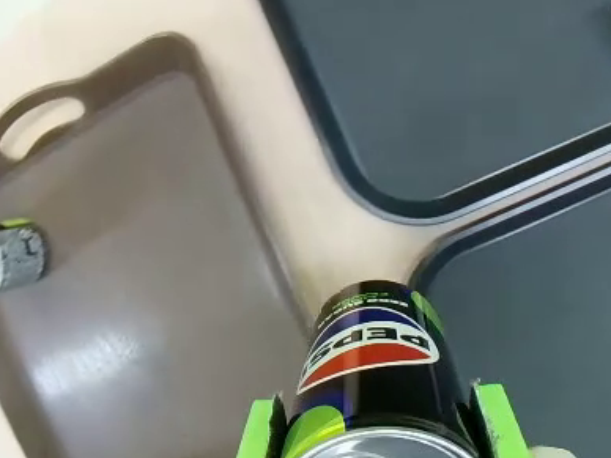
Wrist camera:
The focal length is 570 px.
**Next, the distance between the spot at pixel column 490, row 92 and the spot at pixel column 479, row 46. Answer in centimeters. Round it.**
3

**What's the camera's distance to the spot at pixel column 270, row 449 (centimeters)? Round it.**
12

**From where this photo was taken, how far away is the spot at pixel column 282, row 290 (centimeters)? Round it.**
37

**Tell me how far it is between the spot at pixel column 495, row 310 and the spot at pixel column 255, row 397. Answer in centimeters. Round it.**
17

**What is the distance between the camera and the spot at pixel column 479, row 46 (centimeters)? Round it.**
33

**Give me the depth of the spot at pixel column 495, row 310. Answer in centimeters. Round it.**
34

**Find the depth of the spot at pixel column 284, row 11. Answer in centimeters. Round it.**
35

